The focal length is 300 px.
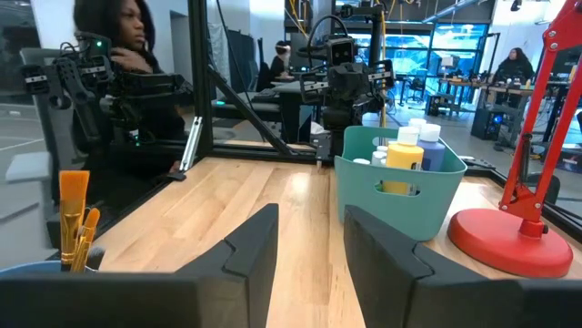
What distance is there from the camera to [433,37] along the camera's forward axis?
5247mm

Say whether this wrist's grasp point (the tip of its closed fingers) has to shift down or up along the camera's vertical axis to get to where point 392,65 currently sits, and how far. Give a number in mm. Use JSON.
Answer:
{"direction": "up", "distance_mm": 222}

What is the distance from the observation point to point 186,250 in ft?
1.330

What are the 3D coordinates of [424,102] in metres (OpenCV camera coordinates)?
(2.519, -1.167, 5.427)

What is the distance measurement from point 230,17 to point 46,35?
2.947m

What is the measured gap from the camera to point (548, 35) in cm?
34.5

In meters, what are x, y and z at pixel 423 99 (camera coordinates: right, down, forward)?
(2.491, -1.212, 5.402)

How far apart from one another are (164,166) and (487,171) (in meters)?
0.836

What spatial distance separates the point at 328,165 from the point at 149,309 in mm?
729

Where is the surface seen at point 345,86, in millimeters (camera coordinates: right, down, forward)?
(105, -147, 544)

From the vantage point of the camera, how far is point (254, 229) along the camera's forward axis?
81 mm

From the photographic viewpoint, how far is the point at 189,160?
70.5 cm

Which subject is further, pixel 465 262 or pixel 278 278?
pixel 465 262

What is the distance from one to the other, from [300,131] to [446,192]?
908 millimetres

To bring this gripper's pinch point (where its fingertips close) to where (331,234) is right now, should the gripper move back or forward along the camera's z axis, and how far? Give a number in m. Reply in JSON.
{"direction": "forward", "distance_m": 0.345}

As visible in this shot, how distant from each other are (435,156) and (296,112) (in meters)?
0.844

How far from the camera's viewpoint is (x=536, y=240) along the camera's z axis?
404mm

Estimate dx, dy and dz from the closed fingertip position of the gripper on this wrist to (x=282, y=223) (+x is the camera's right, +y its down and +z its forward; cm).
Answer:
(-2.0, 7.6, 37.0)

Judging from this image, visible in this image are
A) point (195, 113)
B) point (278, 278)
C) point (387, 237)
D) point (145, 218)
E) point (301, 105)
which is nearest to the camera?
point (387, 237)

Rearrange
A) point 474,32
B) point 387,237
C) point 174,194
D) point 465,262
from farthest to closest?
1. point 474,32
2. point 174,194
3. point 465,262
4. point 387,237

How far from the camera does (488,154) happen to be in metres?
3.734

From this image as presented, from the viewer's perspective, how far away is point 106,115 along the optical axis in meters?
0.791

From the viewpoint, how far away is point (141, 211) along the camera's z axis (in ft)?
1.645

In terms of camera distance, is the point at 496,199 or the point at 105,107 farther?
the point at 105,107

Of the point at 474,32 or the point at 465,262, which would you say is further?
the point at 474,32

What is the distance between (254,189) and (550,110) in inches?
188.13

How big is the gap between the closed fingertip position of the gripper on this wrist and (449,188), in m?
0.349
